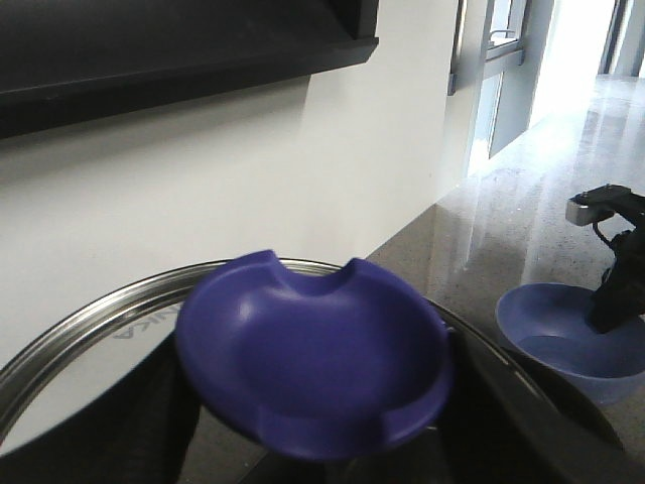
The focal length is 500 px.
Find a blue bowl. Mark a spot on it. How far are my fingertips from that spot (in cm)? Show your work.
Where the fingertips would meet: pixel (321, 363), depth: about 11.6 cm
Blue bowl: pixel (328, 367), depth: about 10.5 cm
Ahead = object depth - fingertip depth = 10.5 - 11.6 = -1.1 cm
Right of the fingertips: about 0.1 cm
Down from the fingertips: about -0.2 cm
Total distance = sqrt(ahead^2 + right^2 + down^2) = sqrt((-1.1)^2 + 0.1^2 + (-0.2)^2) = 1.1 cm
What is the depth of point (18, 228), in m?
0.308
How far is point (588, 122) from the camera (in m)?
1.460
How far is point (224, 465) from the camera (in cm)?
42.6
